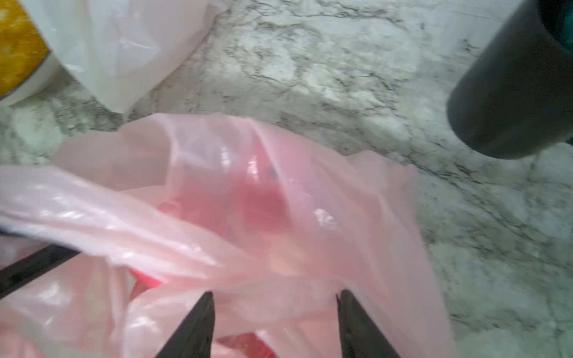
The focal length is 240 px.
Q: What's the distance between point (421, 133) and point (429, 231)?
1: 39 millimeters 2: 84 millimeters 3: 383 millimeters 4: 179 millimeters
A: 2
Q: What's the distance between point (40, 74) and point (472, 29)?
1: 288 millimeters 2: 508 millimeters 3: 894 millimeters 4: 164 millimeters
A: 2
Q: What's the distance between point (15, 107) and point (386, 70)?
1: 739 millimeters 2: 503 millimeters
A: 2
Q: Of point (472, 29) and point (15, 107), which is a longer way from the camera?
1: point (15, 107) 2: point (472, 29)
A: 1
Q: What's the distance to point (429, 231) from the camera position?
1: 127 millimeters 2: 202 millimeters 3: 320 millimeters 4: 80 millimeters
A: 2
Q: What's the range from the camera to point (386, 70)?
1: 248 millimeters 2: 446 millimeters
A: 1
Q: Can you tell how far point (40, 74) is from the camera?
1: 287 millimeters 2: 604 millimeters
A: 1
Q: How far away from the viewer does point (544, 87) sit?
1: 303 millimeters 2: 67 millimeters 3: 31 millimeters 4: 142 millimeters
A: 4
